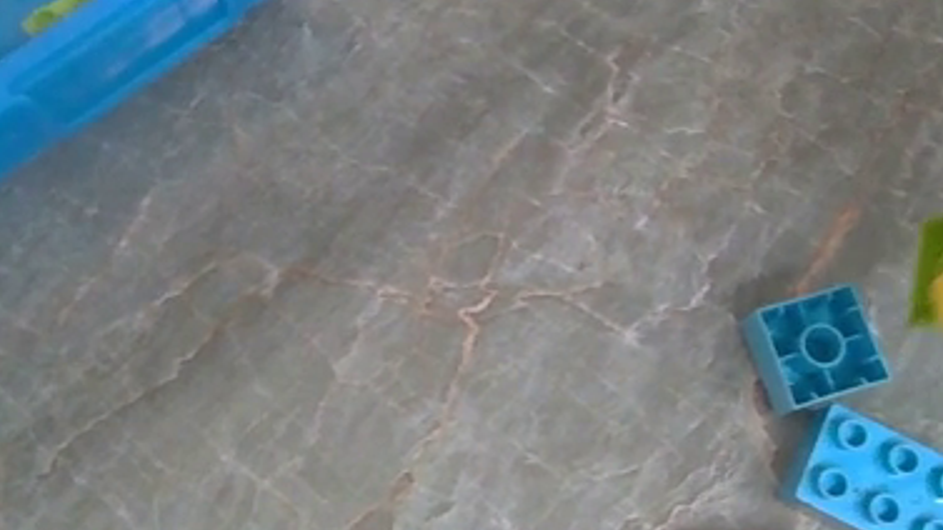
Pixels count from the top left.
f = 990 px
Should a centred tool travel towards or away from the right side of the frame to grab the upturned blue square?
towards
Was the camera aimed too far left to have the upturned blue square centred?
yes
